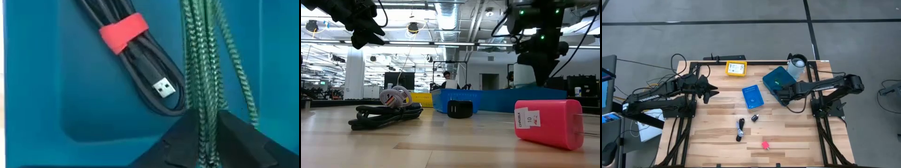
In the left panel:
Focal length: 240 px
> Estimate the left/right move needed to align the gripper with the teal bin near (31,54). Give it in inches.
3.6 inches to the left
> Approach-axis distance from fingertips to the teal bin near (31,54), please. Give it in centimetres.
around 2.6 centimetres
